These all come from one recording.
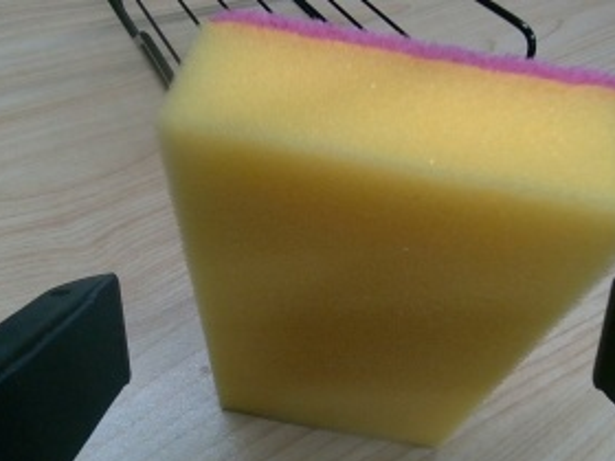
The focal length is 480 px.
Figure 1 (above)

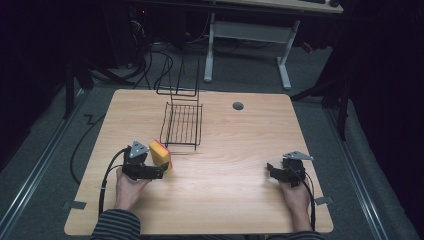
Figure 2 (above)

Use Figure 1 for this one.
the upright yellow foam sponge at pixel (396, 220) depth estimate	2.8 inches
